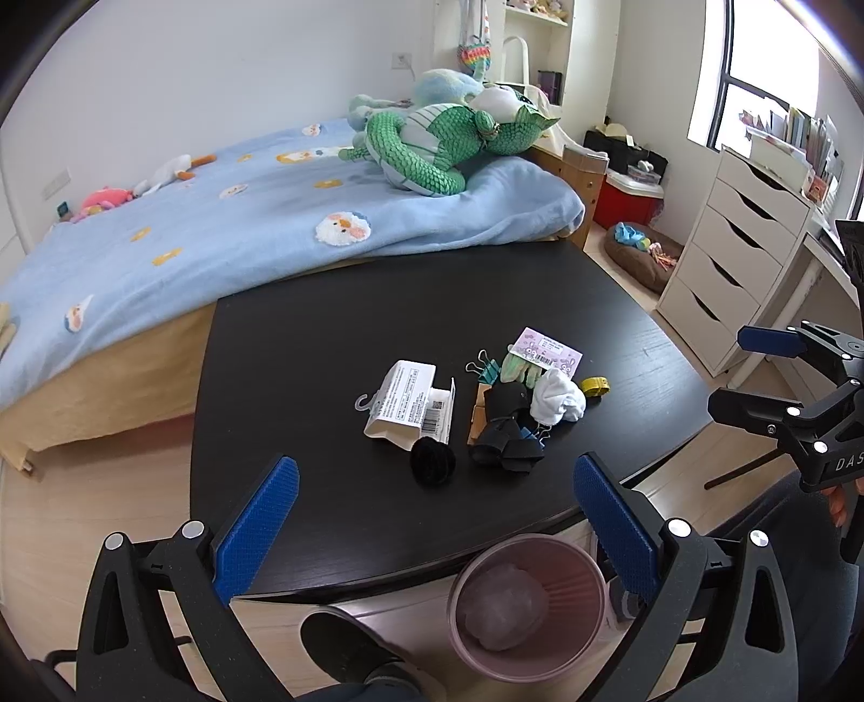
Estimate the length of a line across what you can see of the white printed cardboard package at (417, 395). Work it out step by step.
Real size ≈ 7.4 cm
Opposite edges: (402, 448), (427, 364)
Apparent size = √((427 − 402)² + (448 − 364)²) = 88 px
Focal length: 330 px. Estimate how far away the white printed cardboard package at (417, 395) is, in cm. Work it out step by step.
Distance from the camera = focal length × real size / apparent size = 330 × 7.4 / 88 = 27.8 cm
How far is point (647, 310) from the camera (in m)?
1.034
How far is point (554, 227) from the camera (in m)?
0.492
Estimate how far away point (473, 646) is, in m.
0.385
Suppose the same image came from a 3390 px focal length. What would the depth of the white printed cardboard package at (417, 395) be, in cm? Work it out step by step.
Distance from the camera = focal length × real size / apparent size = 3390 × 7.4 / 88 = 285.1 cm
